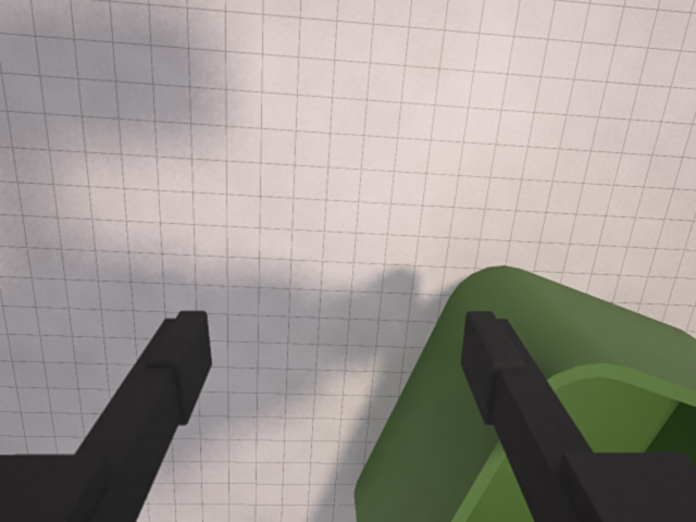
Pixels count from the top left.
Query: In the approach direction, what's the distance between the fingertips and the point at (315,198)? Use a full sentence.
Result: The approach-axis offset between the TCP and the point at (315,198) is 1.8 inches.
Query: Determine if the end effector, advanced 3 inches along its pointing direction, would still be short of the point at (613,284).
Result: no
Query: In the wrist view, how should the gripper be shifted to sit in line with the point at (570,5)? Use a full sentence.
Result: The gripper is lined up with the point at (570,5) once it moves 2.7 inches right and 3.2 inches up.
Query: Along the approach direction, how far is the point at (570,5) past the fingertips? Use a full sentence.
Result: For the fingertips to be even with the point at (570,5), the arm must advance 2.0 inches.
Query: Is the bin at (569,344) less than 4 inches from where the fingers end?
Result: yes
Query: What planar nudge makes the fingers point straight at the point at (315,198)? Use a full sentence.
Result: The alignment correction needed for the point at (315,198) in the gripper frame is 0.3 inches left and 1.0 inches up.
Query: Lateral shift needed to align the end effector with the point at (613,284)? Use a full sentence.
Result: The off-center distance of the point at (613,284) from the gripper centerline is 3.8 inches right.
